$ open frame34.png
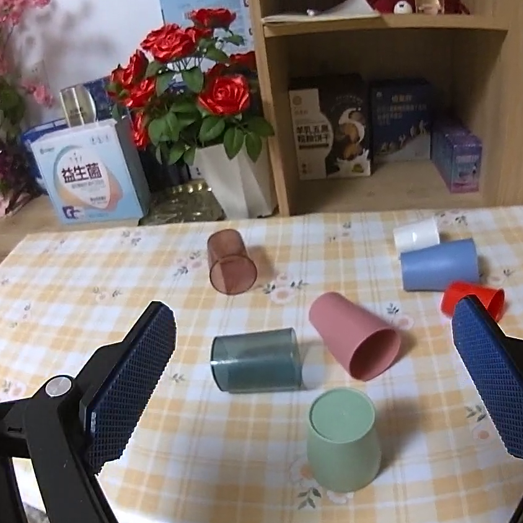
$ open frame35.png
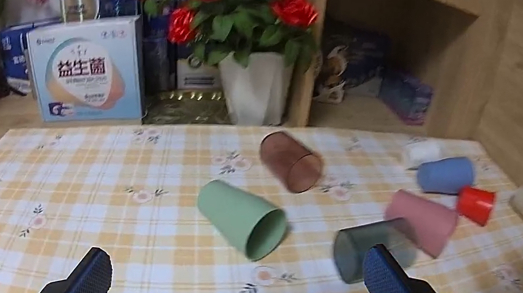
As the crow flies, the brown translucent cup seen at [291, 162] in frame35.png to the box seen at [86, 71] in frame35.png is 50.1 centimetres.
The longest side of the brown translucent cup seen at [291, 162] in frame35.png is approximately 11.3 centimetres.
